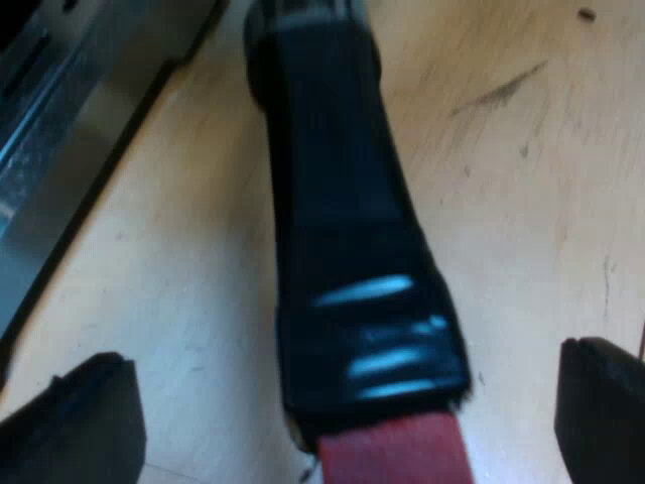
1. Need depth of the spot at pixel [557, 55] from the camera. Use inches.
approximately 13.1 inches
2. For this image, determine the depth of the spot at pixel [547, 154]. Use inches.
approximately 12.1 inches
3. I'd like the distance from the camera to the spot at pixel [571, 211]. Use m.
approximately 0.294 metres
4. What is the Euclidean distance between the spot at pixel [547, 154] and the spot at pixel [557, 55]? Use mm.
approximately 65 millimetres
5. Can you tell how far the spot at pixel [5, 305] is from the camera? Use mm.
approximately 238 millimetres
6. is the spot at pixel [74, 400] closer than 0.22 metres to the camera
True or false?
true
